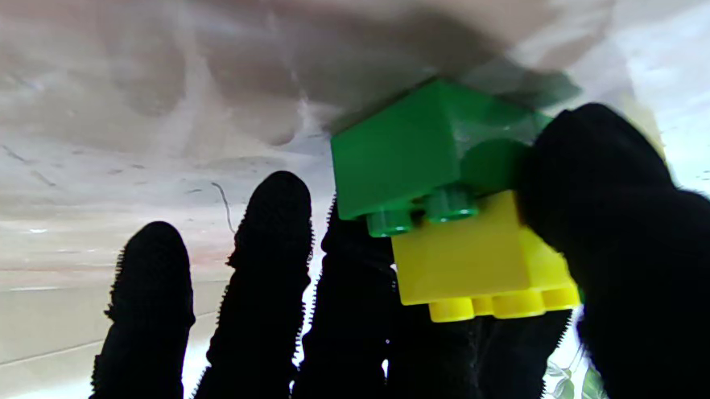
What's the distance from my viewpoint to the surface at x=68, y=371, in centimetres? 35.1 centimetres
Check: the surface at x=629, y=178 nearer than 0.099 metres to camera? Yep
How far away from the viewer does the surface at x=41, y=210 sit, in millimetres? 137 millimetres
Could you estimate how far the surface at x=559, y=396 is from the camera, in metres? 0.786 metres
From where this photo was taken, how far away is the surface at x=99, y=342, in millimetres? 372 millimetres
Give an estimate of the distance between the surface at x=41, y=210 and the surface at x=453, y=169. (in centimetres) 13.5 centimetres
